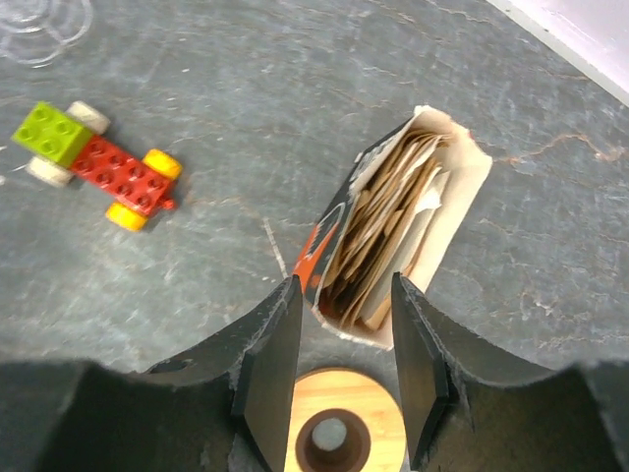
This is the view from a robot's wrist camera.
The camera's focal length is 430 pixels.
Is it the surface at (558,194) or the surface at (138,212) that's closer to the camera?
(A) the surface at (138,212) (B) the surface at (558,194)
A
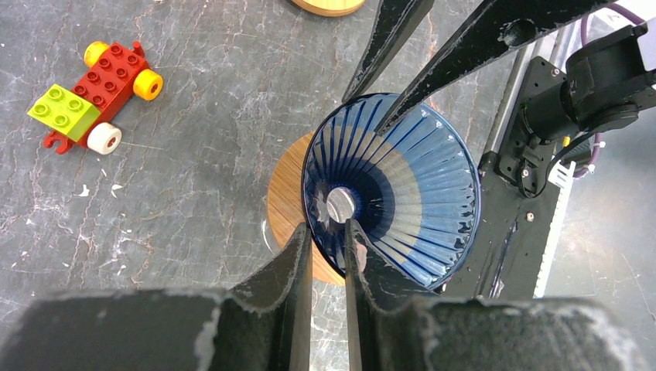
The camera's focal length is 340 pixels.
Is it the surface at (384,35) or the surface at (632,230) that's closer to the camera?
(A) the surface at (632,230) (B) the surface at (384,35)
B
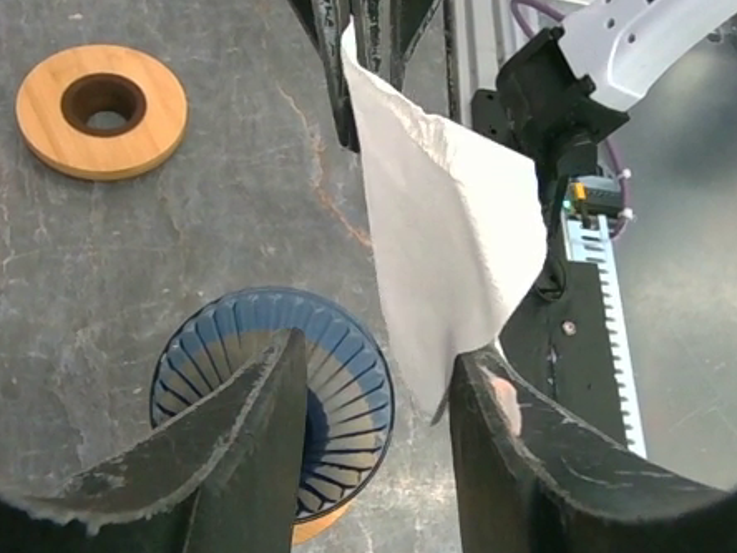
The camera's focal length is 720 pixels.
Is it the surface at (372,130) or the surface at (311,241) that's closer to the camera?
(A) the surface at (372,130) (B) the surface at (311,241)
A
